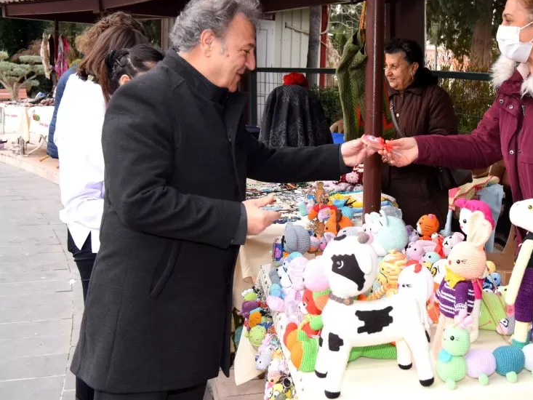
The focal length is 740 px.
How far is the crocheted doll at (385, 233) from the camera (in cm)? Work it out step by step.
Endpoints: (367, 213), (383, 256)
True size: about 15.3 cm
Size in the image = sqrt((383 - 367)^2 + (256 - 213)^2) = 46 px
Distance = focal length * true size / size in the image = 740 * 15.3 / 46 = 246.1 cm
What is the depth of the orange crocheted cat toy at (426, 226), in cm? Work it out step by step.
Endpoints: (428, 213), (428, 240)
True size: about 9.8 cm
Size in the image = 240 - 213 = 27 px
Distance = focal length * true size / size in the image = 740 * 9.8 / 27 = 268.6 cm
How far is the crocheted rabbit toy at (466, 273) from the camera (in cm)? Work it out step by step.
Endpoints: (480, 211), (434, 355)
True size: about 39.2 cm
Size in the image = sqrt((480 - 434)^2 + (355 - 211)^2) = 151 px
Distance = focal length * true size / size in the image = 740 * 39.2 / 151 = 192.1 cm
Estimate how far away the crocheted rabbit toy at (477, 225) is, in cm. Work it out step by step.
Endpoints: (474, 199), (487, 251)
True size: about 14.4 cm
Size in the image = sqrt((487 - 474)^2 + (251 - 199)^2) = 54 px
Distance = focal length * true size / size in the image = 740 * 14.4 / 54 = 197.3 cm
